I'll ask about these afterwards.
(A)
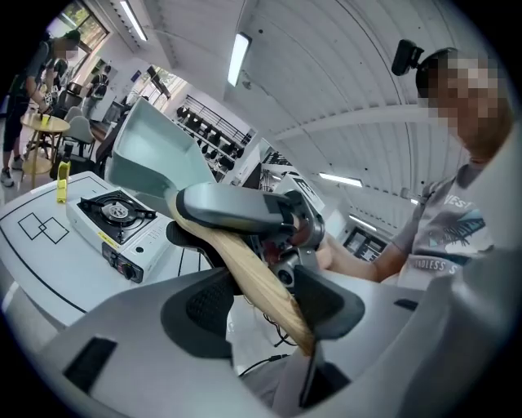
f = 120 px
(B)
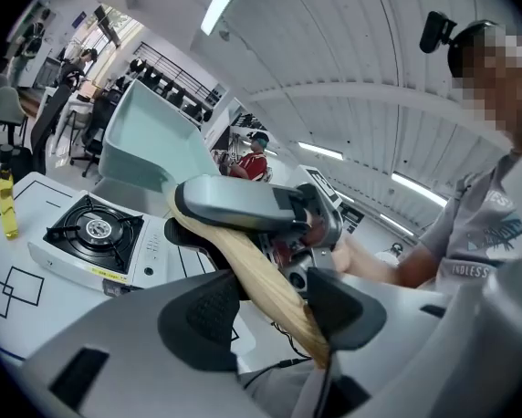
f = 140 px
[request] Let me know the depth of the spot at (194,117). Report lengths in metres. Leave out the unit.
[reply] 2.43
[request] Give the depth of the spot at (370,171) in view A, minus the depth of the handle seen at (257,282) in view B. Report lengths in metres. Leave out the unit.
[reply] 2.02
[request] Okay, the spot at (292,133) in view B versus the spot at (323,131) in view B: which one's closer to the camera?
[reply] spot at (323,131) in view B
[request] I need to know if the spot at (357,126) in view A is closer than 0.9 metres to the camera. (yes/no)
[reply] no
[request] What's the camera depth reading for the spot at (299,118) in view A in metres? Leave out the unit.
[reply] 2.18
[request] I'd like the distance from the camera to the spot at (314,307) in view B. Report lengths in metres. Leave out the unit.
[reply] 0.08
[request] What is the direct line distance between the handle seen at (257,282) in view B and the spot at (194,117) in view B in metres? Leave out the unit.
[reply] 3.35
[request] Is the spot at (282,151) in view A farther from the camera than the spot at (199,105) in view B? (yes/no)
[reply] yes
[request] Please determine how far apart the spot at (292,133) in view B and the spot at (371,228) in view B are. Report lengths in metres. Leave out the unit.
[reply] 4.58
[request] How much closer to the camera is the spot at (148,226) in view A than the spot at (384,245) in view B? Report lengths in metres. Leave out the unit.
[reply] 3.56
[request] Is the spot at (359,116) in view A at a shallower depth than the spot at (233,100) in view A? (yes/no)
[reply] yes
